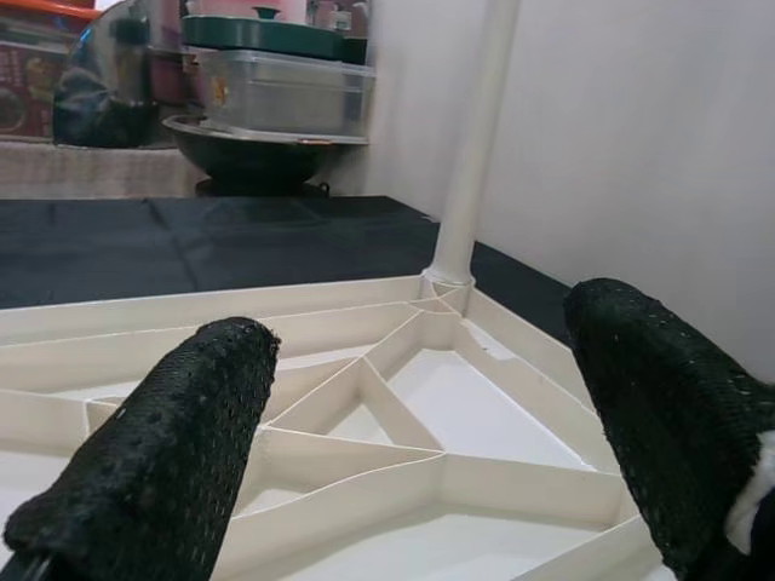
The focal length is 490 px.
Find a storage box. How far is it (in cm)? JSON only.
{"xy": [262, 91], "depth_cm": 87.0}
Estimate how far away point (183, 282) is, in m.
0.49
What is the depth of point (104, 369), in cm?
32.4
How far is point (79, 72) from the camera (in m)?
1.01
